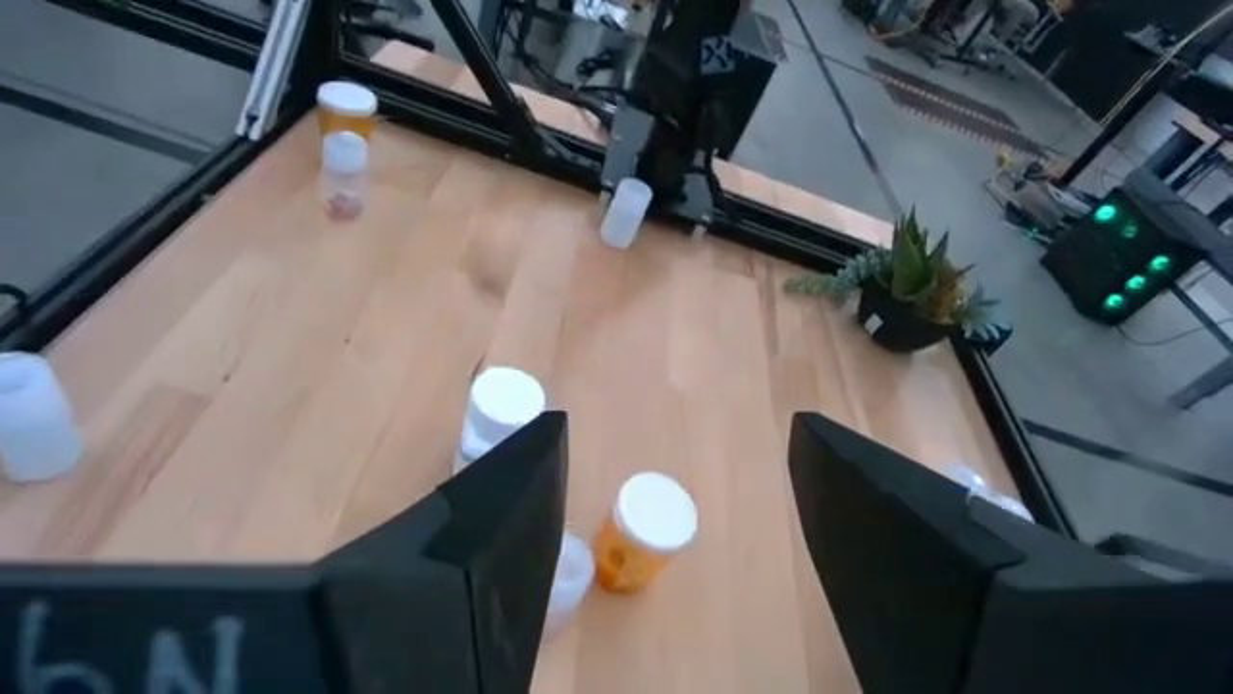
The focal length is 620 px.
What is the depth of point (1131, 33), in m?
4.00
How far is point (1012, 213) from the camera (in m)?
3.85
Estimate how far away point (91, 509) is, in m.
0.30
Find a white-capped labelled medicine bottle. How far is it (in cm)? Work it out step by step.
Pixel: (343, 147)
Edge pixels: (345, 132), (345, 220)
Span in the image = 220 - 132 = 88 px
True span ~ 7.0 cm
Depth = focal length * true span / span in the image = 620 * 7.0 / 88 = 49.3 cm
